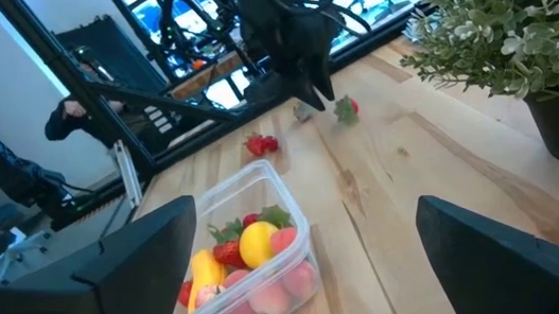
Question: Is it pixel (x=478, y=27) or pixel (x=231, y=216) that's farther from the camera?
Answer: Pixel (x=231, y=216).

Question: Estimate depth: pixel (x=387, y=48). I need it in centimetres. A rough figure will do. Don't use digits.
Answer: Sixty-seven centimetres.

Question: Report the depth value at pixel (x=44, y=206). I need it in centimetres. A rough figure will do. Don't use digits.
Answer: Eighty centimetres.

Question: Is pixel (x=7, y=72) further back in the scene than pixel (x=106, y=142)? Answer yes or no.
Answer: Yes.

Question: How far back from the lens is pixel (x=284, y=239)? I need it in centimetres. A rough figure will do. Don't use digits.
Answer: Twenty-nine centimetres.

